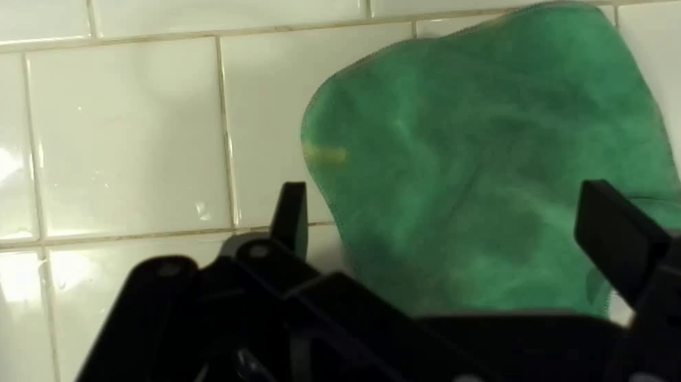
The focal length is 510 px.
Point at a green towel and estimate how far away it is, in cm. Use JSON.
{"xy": [461, 128], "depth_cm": 28.0}
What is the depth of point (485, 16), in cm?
28.5
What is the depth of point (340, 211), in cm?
28.7
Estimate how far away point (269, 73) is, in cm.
29.1
